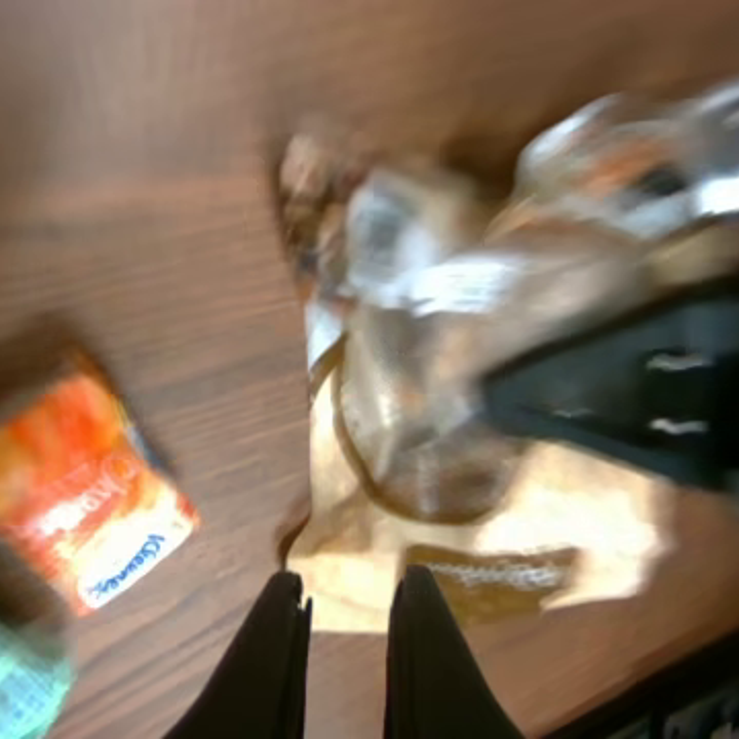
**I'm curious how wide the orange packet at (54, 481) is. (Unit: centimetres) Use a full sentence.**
The breadth of the orange packet at (54, 481) is about 5.1 cm.

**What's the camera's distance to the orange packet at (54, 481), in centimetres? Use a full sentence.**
From the lens, the orange packet at (54, 481) is about 21.1 cm away.

